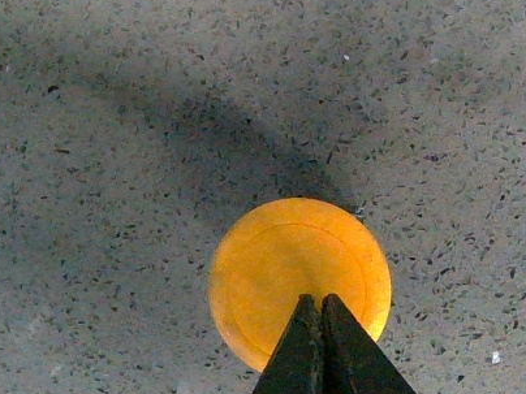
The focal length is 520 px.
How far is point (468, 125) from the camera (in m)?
0.168
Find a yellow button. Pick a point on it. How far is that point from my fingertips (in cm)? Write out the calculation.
Where the fingertips would meet: pixel (318, 311), depth ≈ 10.0 cm
Yellow button: pixel (298, 246), depth ≈ 10.1 cm
Forward = object depth - fingertip depth = 10.1 - 10.0 = 0.1 cm
Right of the fingertips ≈ -0.4 cm
Down from the fingertips ≈ -1.2 cm
Distance = sqrt(forward^2 + right^2 + down^2) = sqrt(0.1^2 + (-0.4)^2 + (-1.2)^2) = 1.3 cm
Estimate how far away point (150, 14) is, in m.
0.183
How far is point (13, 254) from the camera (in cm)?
18.3
